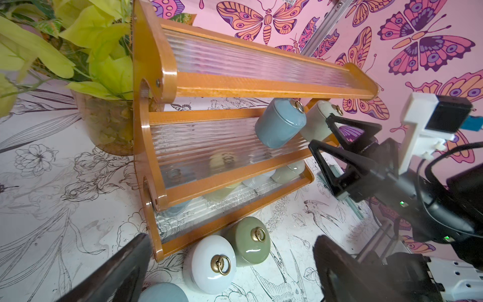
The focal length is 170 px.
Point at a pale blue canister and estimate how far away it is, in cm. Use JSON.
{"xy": [282, 120], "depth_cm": 29.6}
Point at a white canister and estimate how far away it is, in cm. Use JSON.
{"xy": [316, 130], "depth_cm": 40.0}
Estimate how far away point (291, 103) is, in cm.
30.8
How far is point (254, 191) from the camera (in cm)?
46.3
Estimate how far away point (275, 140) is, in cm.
33.1
